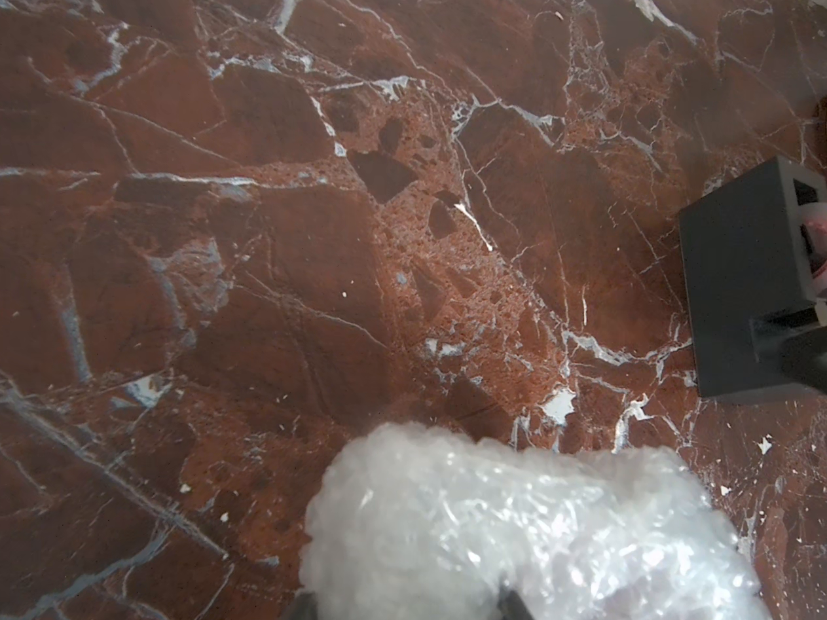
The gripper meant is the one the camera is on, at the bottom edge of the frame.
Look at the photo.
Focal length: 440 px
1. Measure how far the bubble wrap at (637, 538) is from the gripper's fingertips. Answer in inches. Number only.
2
